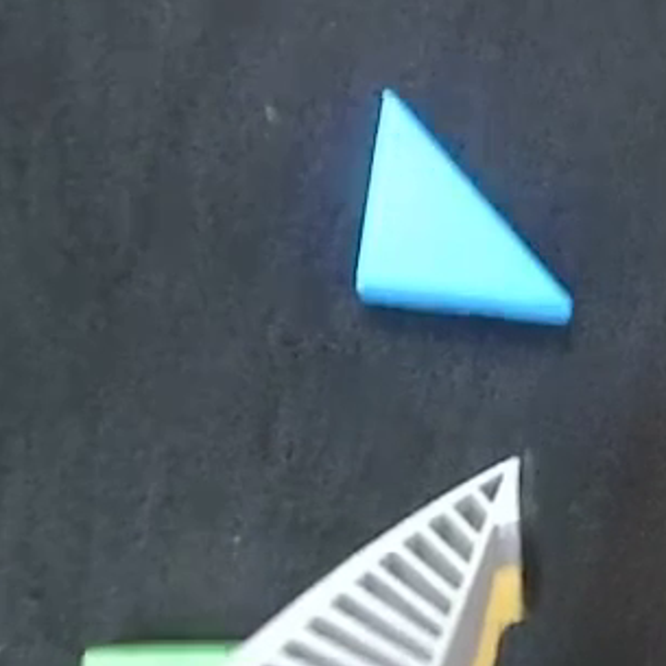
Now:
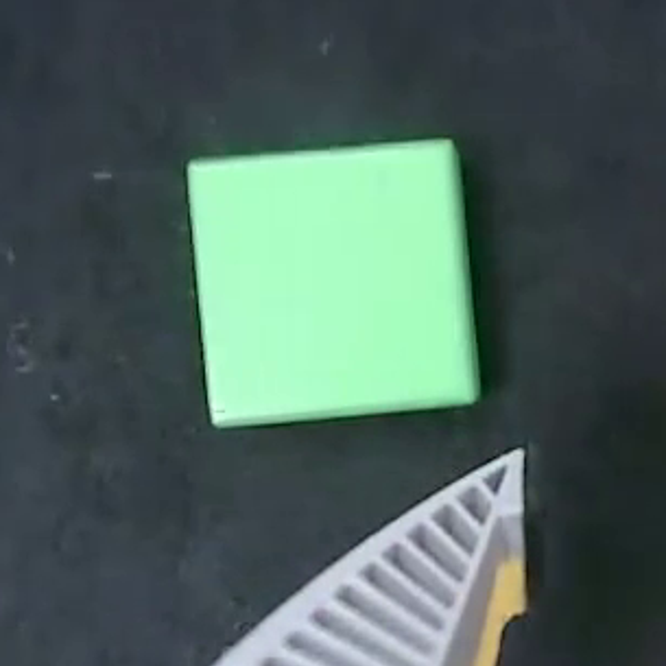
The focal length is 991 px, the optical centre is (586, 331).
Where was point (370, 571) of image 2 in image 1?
on the gripper
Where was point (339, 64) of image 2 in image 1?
[245, 564]
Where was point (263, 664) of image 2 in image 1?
on the gripper
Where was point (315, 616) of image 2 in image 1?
on the gripper
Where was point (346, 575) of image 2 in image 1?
on the gripper
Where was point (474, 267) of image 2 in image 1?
out of view
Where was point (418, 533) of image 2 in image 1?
on the gripper
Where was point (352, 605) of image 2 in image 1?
on the gripper
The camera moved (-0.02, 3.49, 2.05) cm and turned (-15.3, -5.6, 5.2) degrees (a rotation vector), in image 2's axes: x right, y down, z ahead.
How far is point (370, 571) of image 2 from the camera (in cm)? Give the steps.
Same point in image 1: it moves with the camera, so can't triangulate
Estimated depth: about 10.4 cm
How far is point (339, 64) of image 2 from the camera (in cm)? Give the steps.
Same point in image 1: (245, 564)
Lens distortion: small
With the camera's turn undone = (245, 564) rotated by (15.3, 5.6, -5.2) degrees = (368, 317)
Disparity in y = 317 - 64 = 253 px
Pixels from centre = 317 - 331 = -14 px
Depth = (focal length * move down - pixels from centre * move ahead) / disparity = (991 * 3.49 - (-14) * 2.05) / 253 = (3458.59 - (-28.7)) / 253 = 3487.29 / 253 = 13.8 cm
